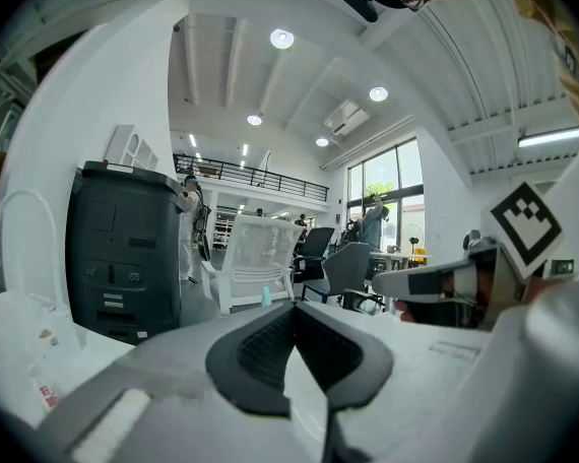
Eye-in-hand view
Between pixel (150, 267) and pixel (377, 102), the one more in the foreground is pixel (150, 267).
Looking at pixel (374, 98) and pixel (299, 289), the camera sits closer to pixel (299, 289).
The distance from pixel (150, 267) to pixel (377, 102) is 5.79 m.
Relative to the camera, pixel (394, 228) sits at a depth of 4.15 m.
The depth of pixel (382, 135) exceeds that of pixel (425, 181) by 0.79 m.
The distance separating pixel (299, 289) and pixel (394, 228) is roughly 4.09 m.
